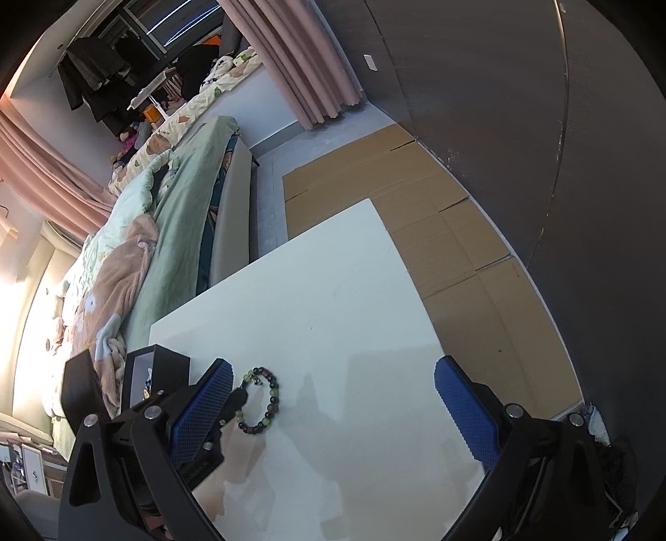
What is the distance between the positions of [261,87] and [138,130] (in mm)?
1531

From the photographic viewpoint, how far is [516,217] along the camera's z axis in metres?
0.525

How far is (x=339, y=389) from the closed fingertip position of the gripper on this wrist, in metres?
0.096

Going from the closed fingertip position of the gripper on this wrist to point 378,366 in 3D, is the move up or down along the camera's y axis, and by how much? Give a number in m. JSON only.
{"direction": "down", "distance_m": 0.031}

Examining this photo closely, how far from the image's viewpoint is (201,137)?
3.386ft

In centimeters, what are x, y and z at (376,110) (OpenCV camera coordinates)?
(26.8, -108.2, 129.6)

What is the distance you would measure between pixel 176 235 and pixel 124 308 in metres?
0.243

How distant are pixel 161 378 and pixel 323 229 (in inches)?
11.02

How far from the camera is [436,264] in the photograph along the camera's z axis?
0.710 m

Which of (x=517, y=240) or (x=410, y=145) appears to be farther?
(x=410, y=145)

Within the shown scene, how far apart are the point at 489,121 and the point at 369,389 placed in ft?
2.030

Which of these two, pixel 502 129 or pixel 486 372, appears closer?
pixel 502 129

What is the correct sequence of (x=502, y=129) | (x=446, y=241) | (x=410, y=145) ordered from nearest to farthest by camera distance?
(x=502, y=129) → (x=446, y=241) → (x=410, y=145)

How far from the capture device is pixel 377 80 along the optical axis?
3.123 feet

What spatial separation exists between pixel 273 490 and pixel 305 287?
218mm

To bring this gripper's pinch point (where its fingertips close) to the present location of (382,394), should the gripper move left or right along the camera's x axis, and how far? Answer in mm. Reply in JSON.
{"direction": "right", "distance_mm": 39}

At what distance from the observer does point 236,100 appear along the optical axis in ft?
4.021

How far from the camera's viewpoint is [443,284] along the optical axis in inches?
26.52

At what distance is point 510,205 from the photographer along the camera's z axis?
1.742 feet

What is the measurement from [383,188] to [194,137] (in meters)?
1.131

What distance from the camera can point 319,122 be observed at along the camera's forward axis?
4.483 feet

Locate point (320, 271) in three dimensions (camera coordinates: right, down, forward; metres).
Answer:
(-0.014, -0.015, 0.277)

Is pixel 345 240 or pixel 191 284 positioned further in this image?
pixel 191 284

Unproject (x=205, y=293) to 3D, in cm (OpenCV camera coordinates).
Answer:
(-19.6, 1.3, 35.9)

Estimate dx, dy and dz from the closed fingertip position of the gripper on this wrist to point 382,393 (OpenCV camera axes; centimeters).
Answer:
(3.9, 5.1, 6.1)

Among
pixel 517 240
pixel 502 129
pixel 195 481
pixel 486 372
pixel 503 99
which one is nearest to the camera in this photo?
pixel 195 481

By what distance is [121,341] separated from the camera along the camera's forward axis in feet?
1.398
